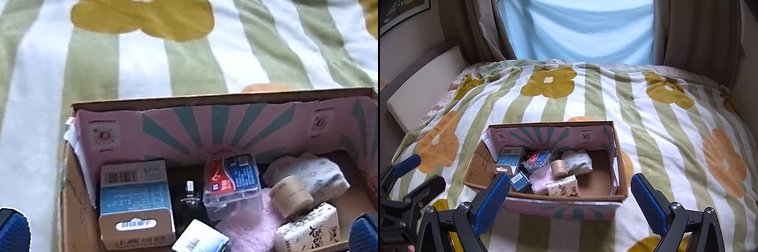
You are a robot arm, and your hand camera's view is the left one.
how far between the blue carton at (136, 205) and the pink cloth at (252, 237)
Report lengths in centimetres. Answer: 11.3 centimetres
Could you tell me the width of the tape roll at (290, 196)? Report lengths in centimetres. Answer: 3.7 centimetres
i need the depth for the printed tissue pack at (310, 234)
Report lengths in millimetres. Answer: 331 millimetres
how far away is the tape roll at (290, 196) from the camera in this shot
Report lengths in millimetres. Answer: 350 millimetres
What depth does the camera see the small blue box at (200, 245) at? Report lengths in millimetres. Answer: 311 millimetres
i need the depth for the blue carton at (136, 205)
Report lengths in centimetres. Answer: 34.9 centimetres
